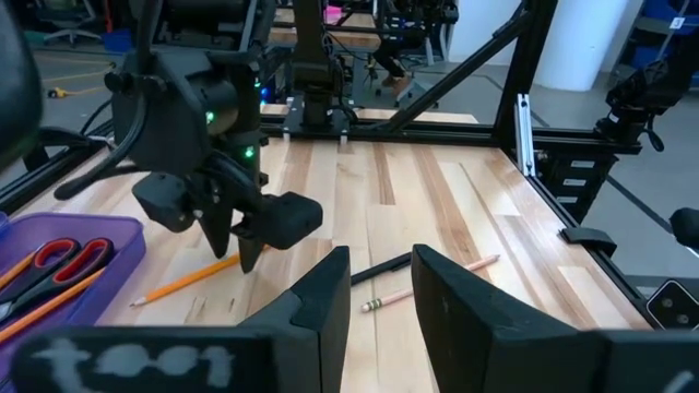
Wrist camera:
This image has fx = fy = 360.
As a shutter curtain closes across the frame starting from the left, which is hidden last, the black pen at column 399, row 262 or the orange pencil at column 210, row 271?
The black pen
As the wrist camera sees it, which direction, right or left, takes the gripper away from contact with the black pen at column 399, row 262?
Left
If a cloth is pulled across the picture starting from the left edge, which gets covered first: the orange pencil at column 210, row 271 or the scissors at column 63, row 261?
The scissors
